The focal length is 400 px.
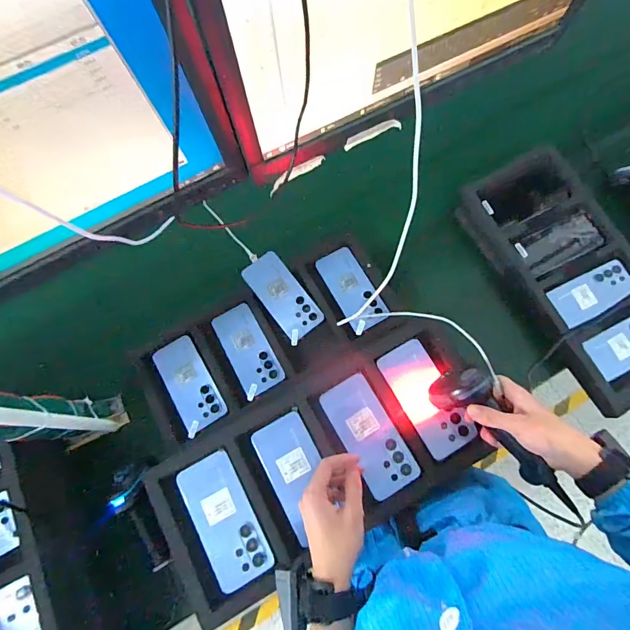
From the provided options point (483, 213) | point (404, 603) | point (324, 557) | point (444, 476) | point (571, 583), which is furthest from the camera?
point (483, 213)

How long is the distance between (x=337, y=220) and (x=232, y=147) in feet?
1.548

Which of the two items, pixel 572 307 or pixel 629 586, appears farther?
pixel 572 307

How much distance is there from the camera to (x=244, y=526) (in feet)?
1.879

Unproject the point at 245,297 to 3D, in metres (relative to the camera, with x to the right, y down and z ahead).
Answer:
(-0.131, -0.036, 0.781)

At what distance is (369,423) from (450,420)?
0.392 feet

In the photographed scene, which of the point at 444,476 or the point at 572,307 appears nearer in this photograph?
the point at 444,476

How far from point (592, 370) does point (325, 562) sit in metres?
0.556

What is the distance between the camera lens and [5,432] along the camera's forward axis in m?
0.621

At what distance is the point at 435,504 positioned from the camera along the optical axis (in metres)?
0.535

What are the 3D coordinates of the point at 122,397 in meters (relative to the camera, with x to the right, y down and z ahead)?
(-0.352, 0.150, 0.768)

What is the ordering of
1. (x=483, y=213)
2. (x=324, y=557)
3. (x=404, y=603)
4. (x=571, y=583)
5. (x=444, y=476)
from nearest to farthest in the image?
(x=571, y=583), (x=404, y=603), (x=324, y=557), (x=444, y=476), (x=483, y=213)

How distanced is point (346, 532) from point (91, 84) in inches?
17.99

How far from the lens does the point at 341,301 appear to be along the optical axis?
775mm

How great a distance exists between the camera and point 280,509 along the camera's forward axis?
57.3 centimetres

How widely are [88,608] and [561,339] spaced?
2.799 ft

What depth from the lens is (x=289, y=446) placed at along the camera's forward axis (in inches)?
23.34

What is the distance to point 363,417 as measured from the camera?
0.593 m

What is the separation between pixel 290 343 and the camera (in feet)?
2.494

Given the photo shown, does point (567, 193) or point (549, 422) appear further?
point (567, 193)

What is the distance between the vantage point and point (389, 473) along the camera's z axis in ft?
1.868

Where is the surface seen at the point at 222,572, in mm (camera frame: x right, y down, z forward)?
(-121, 343, 555)

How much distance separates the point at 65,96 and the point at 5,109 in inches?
1.15
